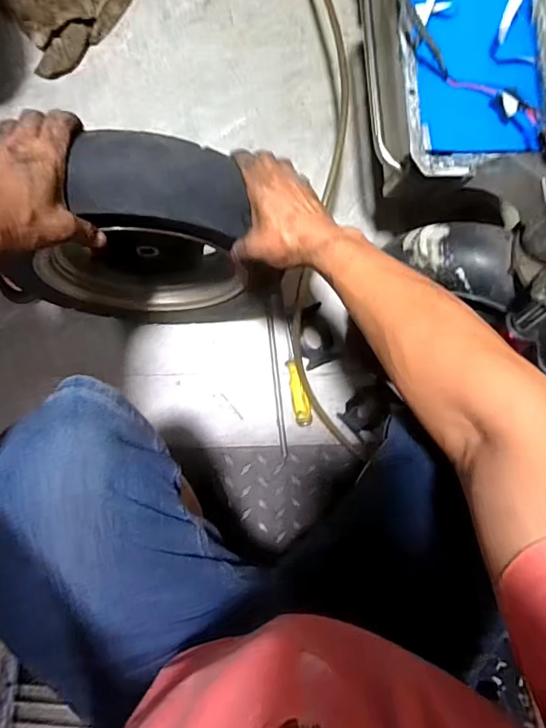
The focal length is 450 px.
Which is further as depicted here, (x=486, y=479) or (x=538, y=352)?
(x=538, y=352)

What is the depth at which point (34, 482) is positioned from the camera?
0.336 m

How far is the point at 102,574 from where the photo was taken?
1.183ft

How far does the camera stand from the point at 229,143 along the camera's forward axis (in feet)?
2.771

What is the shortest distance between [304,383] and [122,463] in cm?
45.4

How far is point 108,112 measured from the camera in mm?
844

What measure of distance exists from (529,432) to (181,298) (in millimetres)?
593

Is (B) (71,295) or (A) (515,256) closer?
(A) (515,256)

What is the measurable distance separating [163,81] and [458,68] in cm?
54.3

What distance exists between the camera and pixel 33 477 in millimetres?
336

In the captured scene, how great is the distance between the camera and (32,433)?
0.352 m

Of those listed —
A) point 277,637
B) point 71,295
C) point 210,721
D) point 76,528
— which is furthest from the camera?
point 71,295

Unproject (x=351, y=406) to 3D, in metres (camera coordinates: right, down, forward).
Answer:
(0.145, 0.077, 0.833)

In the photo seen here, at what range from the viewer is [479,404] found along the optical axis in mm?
304

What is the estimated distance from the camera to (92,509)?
1.132 feet

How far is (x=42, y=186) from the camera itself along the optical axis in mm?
405

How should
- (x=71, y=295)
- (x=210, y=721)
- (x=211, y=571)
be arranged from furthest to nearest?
(x=71, y=295), (x=211, y=571), (x=210, y=721)

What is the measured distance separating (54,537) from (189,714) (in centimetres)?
16.1

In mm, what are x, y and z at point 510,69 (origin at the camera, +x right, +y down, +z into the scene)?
(314, -389, 598)

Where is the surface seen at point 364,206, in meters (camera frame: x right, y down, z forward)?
(0.171, -0.295, 0.846)

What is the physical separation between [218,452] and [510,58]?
0.730m

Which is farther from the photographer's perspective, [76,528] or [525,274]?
[525,274]

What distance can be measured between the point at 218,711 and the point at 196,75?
966 mm
